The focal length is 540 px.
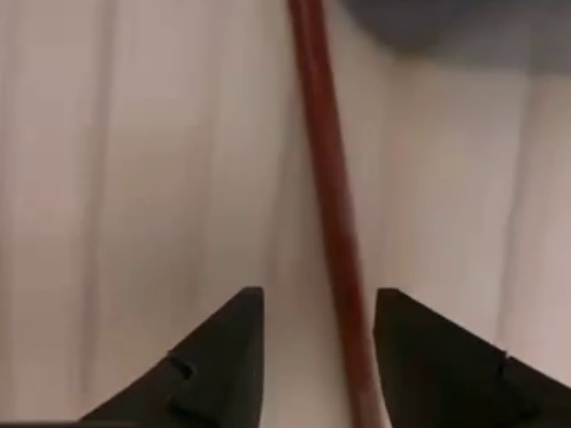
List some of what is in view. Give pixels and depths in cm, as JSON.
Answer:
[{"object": "red pencil", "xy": [322, 129], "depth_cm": 12.1}]

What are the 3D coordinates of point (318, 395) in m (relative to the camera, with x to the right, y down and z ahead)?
(0.008, 0.042, 0.126)

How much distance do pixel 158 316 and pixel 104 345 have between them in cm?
1.3

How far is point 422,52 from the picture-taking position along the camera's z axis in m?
0.125

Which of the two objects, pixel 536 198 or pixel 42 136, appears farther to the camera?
pixel 536 198

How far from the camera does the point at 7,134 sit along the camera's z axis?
10.9 cm

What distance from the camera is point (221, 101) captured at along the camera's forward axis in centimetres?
11.7

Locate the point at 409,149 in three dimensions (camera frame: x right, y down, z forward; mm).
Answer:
(28, -15, 127)

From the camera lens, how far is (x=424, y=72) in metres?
0.126

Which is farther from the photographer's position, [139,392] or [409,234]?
[409,234]

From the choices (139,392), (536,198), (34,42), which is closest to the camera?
(139,392)

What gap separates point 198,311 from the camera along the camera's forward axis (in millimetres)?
119

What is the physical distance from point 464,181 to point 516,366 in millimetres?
65

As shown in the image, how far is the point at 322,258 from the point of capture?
0.124 metres

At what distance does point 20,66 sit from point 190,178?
4.1cm

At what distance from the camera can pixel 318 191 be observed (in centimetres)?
12.3

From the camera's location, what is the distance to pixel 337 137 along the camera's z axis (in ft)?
0.399

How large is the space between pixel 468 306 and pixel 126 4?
0.103 m
